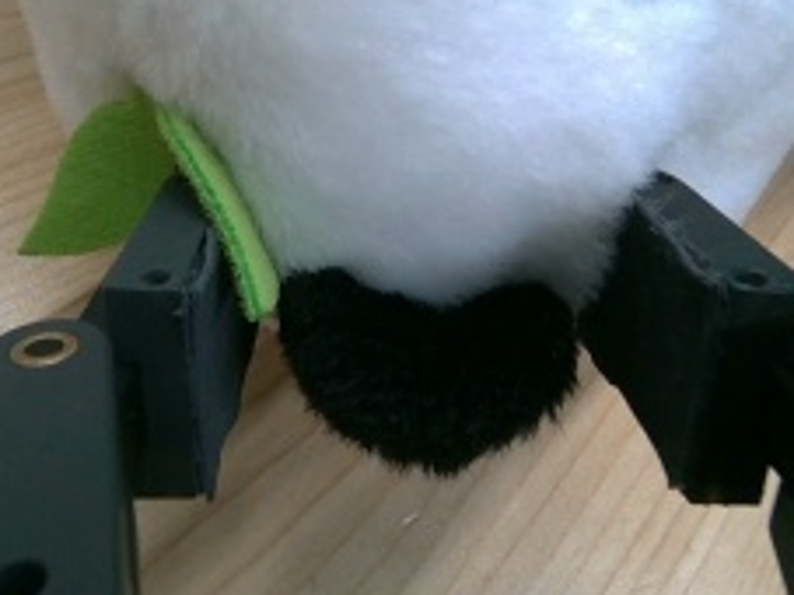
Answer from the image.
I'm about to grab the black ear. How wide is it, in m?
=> 0.019
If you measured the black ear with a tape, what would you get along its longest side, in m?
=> 0.032
